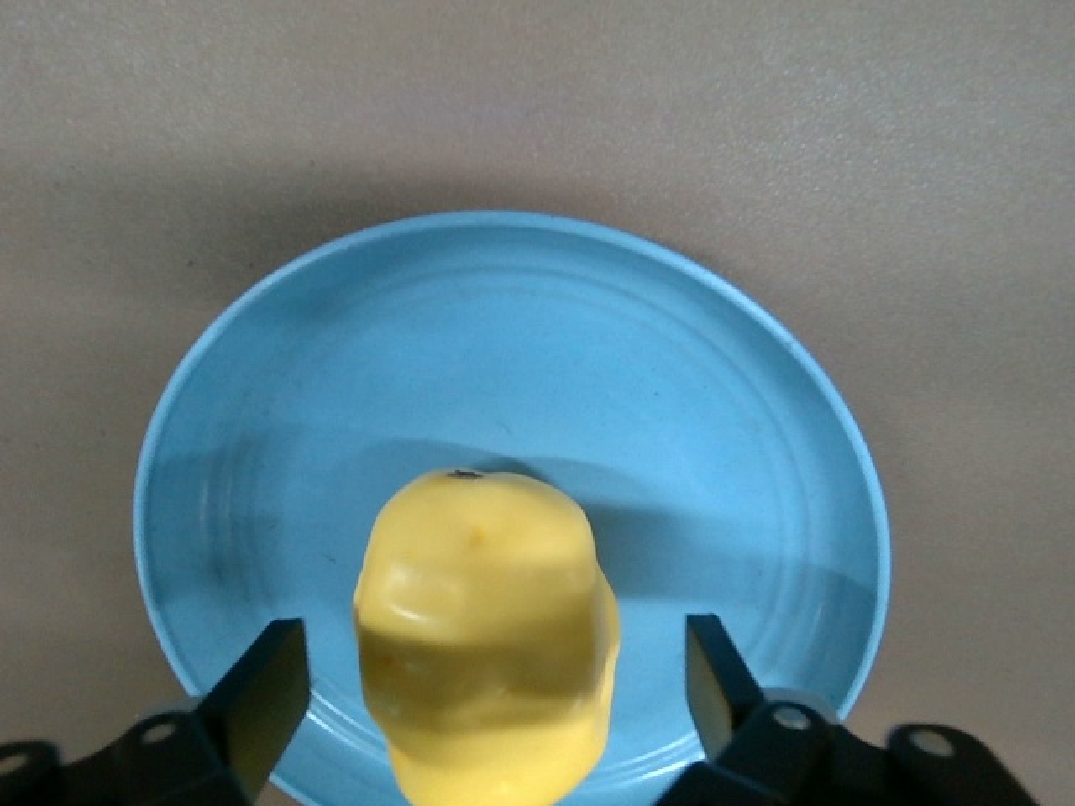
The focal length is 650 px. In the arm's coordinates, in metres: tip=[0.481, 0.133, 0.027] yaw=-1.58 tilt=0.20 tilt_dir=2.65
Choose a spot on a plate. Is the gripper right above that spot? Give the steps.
Plate: at (672, 385)
Where the gripper would land: (498, 642)
Error right in the picture ~ 0.042 m
Error up in the picture ~ 0.060 m
Picture right, in the arm's axes = (cos(yaw), sin(yaw)) = (cos(-1.58), sin(-1.58)) = (-0.009, -1.000)
Picture up, in the arm's axes = (-sin(yaw), cos(yaw)) = (1.000, -0.009)
Move = error right * picture right + error up * picture up = 0.042 * (-0.009, -1.000) + 0.060 * (1.000, -0.009) = (0.060, -0.043) m
Goal = tip + move = (0.481, 0.133) + (0.060, -0.043) = (0.541, 0.090) m
Length of the move = sqrt(0.060**2 + (-0.043)**2) = 0.074 m
Lined up (within 0.02 m)? 0.074 >= 0.02, so no
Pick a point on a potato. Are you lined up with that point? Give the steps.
Potato: at (489, 640)
Where the gripper would land: (498, 642)
Error right in the picture ~ 0.000 m
Error up in the picture ~ 0.011 m
Picture right, in the arm's axes = (cos(yaw), sin(yaw)) = (cos(-1.58), sin(-1.58)) = (-0.009, -1.000)
Picture up, in the arm's axes = (-sin(yaw), cos(yaw)) = (1.000, -0.009)
Move = error right * picture right + error up * picture up = 0.000 * (-0.009, -1.000) + 0.011 * (1.000, -0.009) = (0.011, 0.000) m
Goal = tip + move = (0.481, 0.133) + (0.011, 0.000) = (0.492, 0.133) m
Length of the move = sqrt(0.011**2 + 0.000**2) = 0.011 m
Lined up (within 0.02 m)? 0.011 < 0.02, so yes
